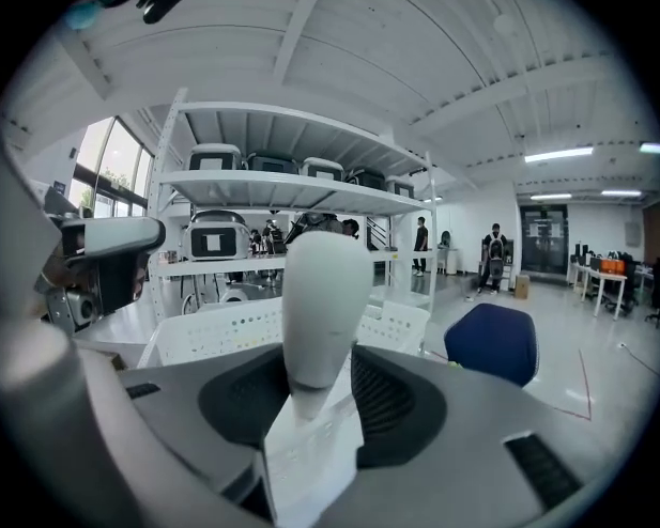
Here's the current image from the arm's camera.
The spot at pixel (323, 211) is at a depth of 5 ft.
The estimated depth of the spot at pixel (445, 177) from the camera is 10 ft.
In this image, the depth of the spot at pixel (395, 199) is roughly 3 ft.
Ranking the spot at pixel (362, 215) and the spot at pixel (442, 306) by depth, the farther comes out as the spot at pixel (442, 306).
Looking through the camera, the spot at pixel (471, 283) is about 9 ft away.
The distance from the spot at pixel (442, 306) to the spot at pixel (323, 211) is 8 ft.
